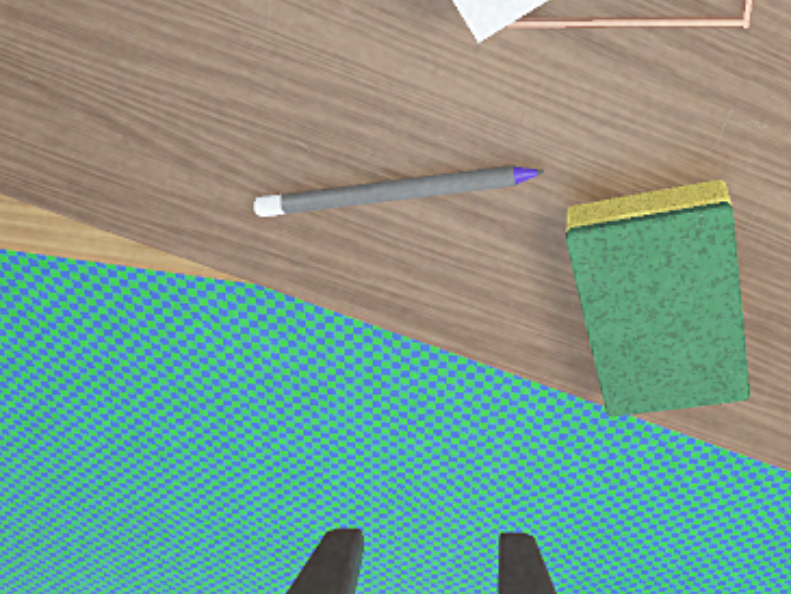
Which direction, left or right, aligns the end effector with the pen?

Left.

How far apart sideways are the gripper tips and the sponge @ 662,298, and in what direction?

Right by 2.7 inches.

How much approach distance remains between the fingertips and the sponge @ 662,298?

7.9 inches.

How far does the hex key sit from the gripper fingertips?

8.9 inches.

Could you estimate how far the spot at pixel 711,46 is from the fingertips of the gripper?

9.2 inches.

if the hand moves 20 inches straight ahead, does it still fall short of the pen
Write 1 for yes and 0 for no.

0

